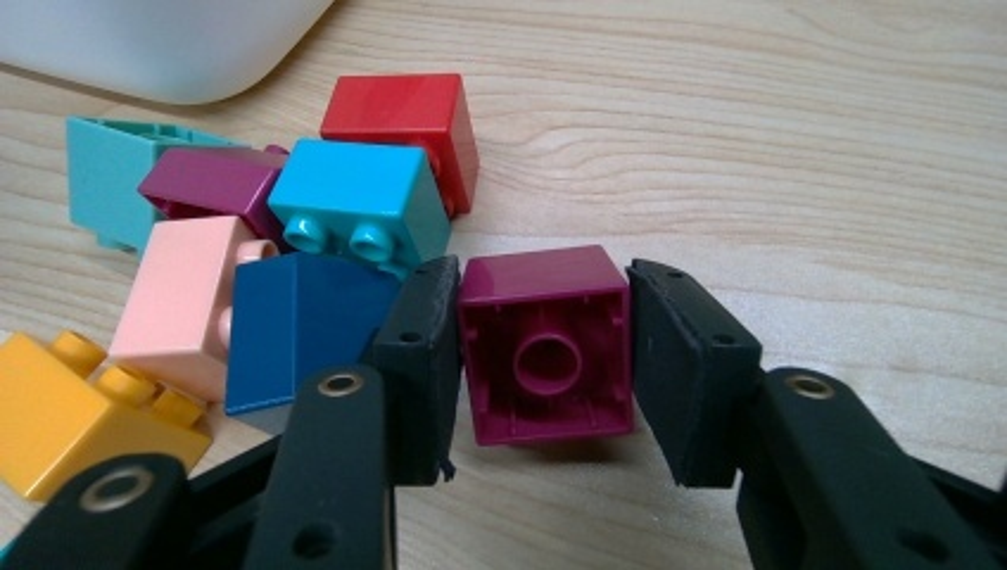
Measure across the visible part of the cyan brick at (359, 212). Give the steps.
Real size: about 2.5 cm
Opposite edges: (355, 258), (366, 147)
Size in pixels = sqrt((366 - 355)^2 + (258 - 147)^2) = 112 px
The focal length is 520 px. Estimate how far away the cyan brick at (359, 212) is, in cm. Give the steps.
Depth = focal length * real size / size in pixels = 520 * 2.5 / 112 = 11.6 cm
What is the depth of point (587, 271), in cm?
9.4
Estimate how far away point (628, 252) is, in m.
0.13
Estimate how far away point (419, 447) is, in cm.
7.7
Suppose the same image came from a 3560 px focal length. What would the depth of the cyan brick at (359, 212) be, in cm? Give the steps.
Depth = focal length * real size / size in pixels = 3560 * 2.5 / 112 = 79.5 cm
